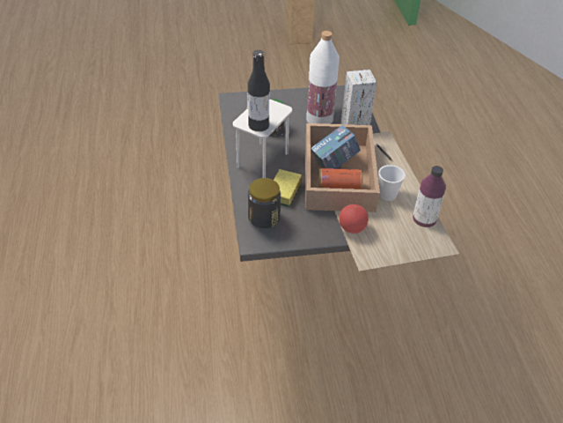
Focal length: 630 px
Which is nearer to the camera, would you say: the can seen at (x=340, y=179) or the spot at pixel (x=385, y=122)?
a. the can seen at (x=340, y=179)
b. the spot at pixel (x=385, y=122)
a

The cup seen at (x=390, y=181) — depth?
a. 1.05m
b. 1.75m
b

Tell me which of the bottle seen at (x=259, y=94) and the spot at pixel (x=1, y=244) is more distant from the lens.
a. the bottle seen at (x=259, y=94)
b. the spot at pixel (x=1, y=244)
b

Is the spot at pixel (x=490, y=263) at a shallower depth than the box seen at (x=358, y=98)?
a. No
b. Yes
a

